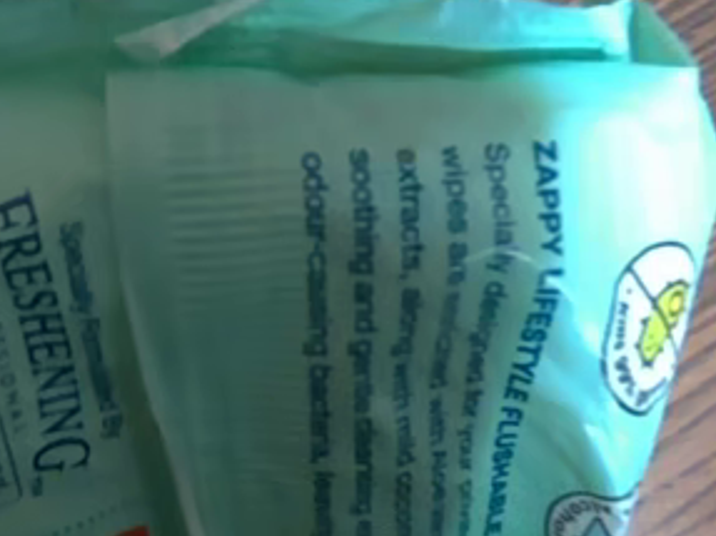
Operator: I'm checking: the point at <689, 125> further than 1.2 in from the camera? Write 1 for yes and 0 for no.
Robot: 1
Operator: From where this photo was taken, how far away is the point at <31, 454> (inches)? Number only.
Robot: 2.3
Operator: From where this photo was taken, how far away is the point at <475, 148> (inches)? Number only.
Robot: 2.3
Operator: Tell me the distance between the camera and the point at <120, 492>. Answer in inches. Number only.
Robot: 2.4
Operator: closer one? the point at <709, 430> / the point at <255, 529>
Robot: point at <255, 529>
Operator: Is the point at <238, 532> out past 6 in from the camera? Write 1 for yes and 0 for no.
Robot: 0
